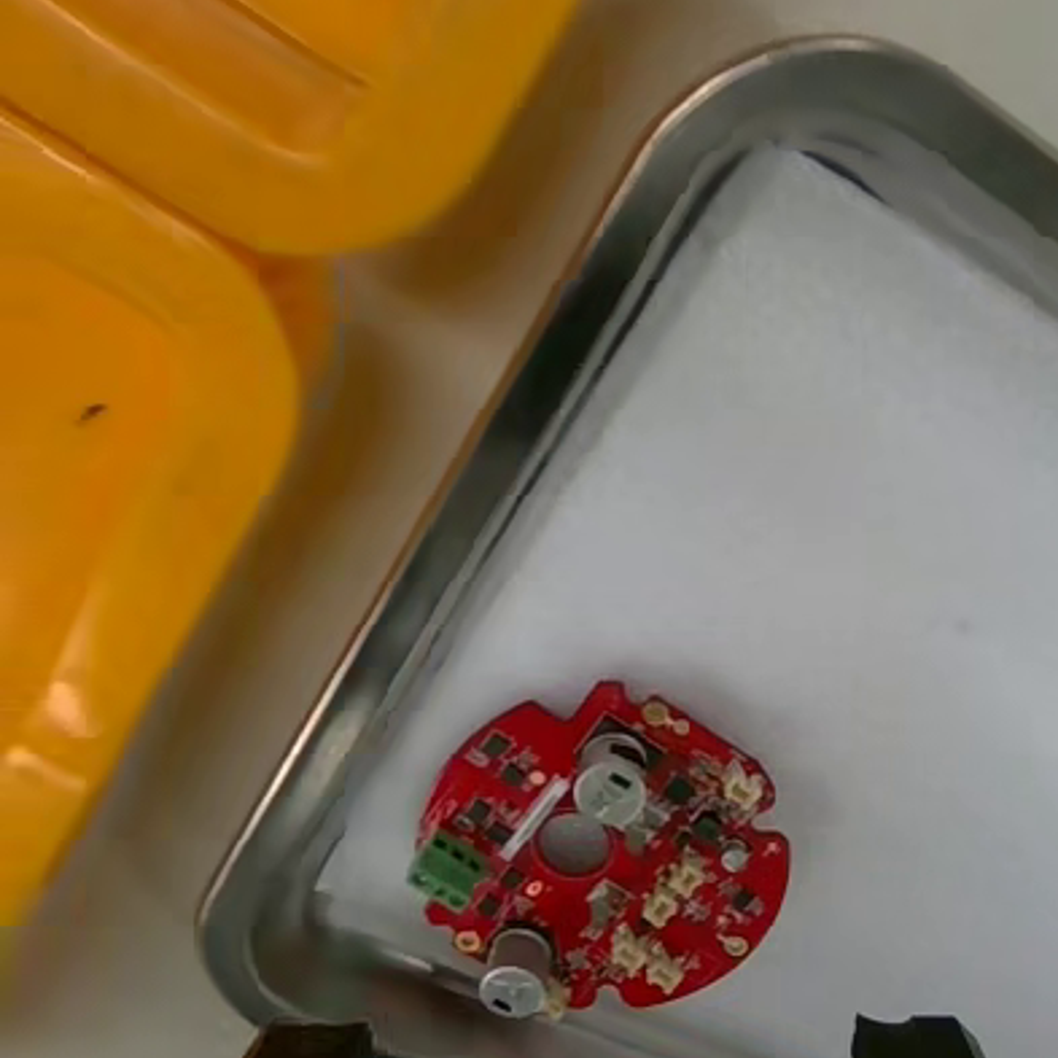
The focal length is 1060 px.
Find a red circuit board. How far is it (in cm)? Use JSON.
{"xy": [644, 854], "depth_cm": 26.0}
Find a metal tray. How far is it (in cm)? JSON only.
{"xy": [267, 932], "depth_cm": 25.3}
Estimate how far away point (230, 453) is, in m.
0.155
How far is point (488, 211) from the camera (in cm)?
20.9
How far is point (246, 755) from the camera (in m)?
0.258
